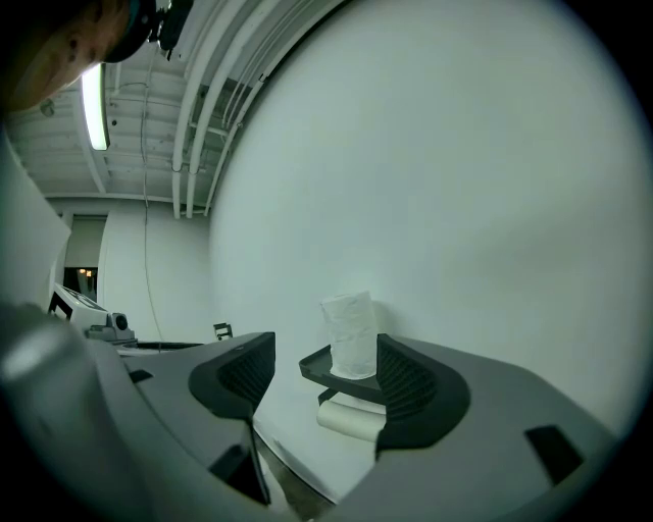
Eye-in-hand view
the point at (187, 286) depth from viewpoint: 168.8 cm.
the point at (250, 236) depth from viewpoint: 63.3 cm.
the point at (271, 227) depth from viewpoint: 48.9 cm.
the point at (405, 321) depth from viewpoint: 20.4 cm.
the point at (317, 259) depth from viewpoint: 33.4 cm.
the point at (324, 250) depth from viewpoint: 32.1 cm.
